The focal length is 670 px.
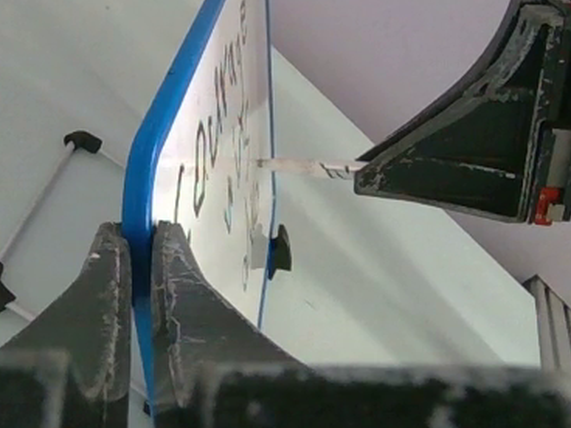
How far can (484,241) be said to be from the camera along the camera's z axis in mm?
876

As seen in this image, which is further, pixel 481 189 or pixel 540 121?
pixel 481 189

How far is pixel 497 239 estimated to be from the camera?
2.878ft

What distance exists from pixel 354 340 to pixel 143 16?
1.138 ft

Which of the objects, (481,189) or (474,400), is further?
(481,189)

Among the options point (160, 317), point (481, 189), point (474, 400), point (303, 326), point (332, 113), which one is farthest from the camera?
point (332, 113)

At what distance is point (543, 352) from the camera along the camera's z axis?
73.1 centimetres

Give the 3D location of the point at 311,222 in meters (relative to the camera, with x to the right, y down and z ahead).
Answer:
(0.019, 0.006, 0.573)

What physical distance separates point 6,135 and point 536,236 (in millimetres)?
670

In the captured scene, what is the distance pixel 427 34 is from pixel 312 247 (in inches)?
14.26

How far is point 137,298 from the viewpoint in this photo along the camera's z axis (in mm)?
98

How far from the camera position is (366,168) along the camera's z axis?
36.2 centimetres

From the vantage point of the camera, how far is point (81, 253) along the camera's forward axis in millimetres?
356

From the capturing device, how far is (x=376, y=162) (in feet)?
1.180

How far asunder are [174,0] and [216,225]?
52.1 cm

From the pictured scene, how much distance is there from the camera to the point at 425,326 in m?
0.591

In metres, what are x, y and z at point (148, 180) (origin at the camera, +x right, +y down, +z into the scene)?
(-0.030, -0.007, 0.143)

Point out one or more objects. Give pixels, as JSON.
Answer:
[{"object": "whiteboard", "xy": [222, 76]}]
